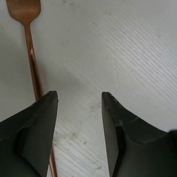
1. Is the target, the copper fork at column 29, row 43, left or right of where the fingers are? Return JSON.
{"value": "left"}
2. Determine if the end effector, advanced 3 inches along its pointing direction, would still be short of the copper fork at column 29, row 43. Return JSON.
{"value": false}
